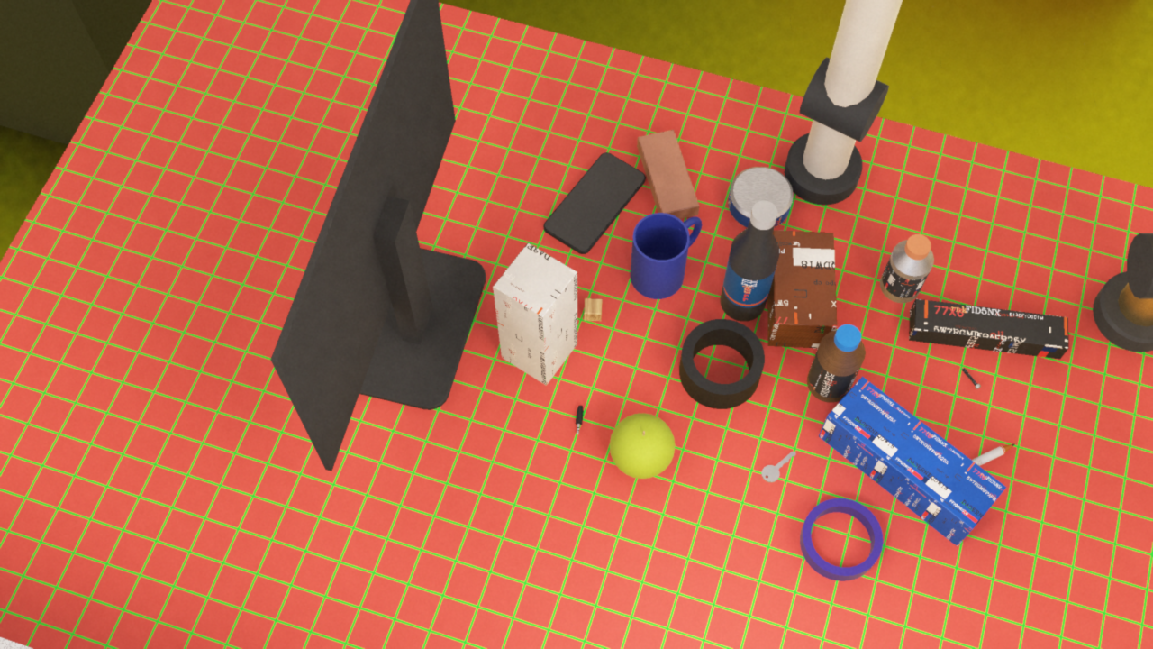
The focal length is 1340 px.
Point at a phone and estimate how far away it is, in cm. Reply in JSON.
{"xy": [594, 203], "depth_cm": 182.7}
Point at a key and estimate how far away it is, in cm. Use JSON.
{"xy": [774, 470], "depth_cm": 166.4}
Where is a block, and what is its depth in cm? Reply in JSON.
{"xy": [667, 174], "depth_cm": 182.6}
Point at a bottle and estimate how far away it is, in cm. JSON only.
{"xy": [907, 269], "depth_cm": 169.8}
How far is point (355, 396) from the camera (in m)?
1.57
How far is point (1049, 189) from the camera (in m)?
1.84
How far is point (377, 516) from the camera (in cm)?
164.2
